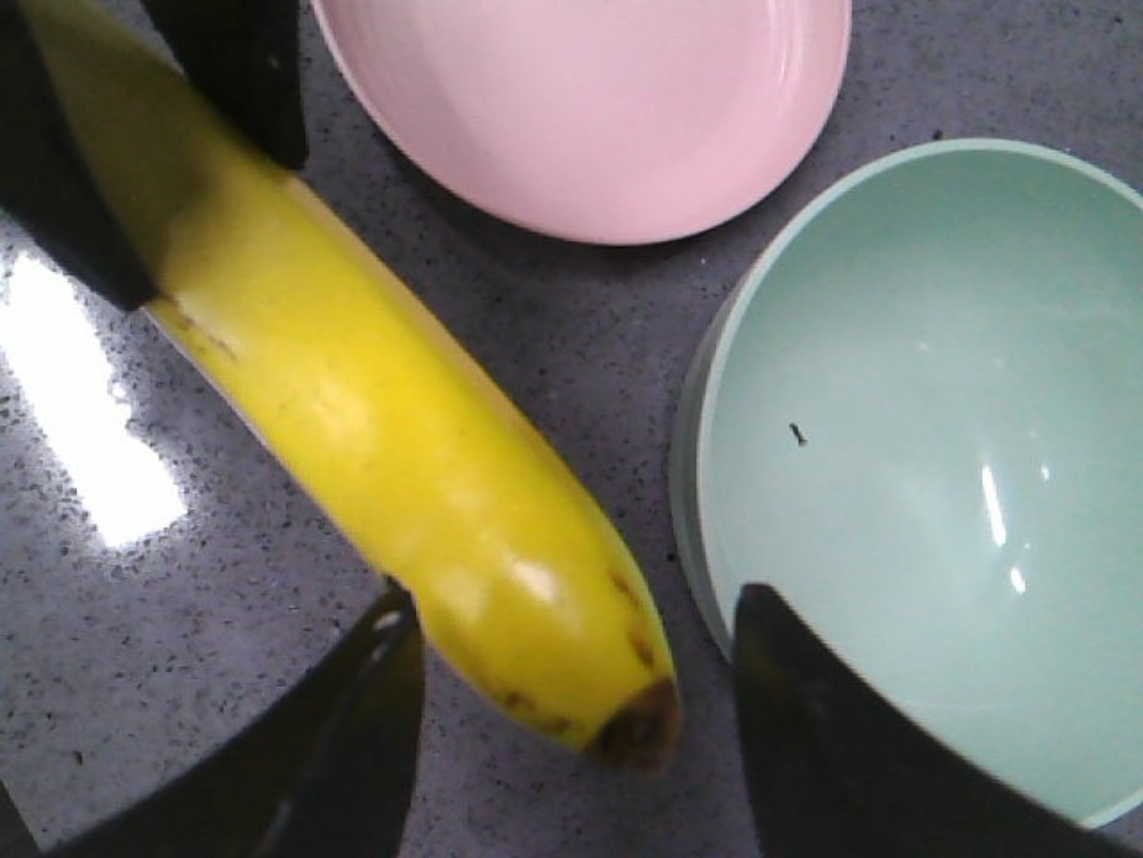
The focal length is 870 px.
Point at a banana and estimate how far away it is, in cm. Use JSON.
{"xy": [375, 392], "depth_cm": 14.8}
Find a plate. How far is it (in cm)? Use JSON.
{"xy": [590, 90], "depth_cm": 32.1}
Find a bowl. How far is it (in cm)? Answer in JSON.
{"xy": [931, 445], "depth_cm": 34.0}
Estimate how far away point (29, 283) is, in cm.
27.0
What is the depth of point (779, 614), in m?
0.105
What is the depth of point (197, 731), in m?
0.273
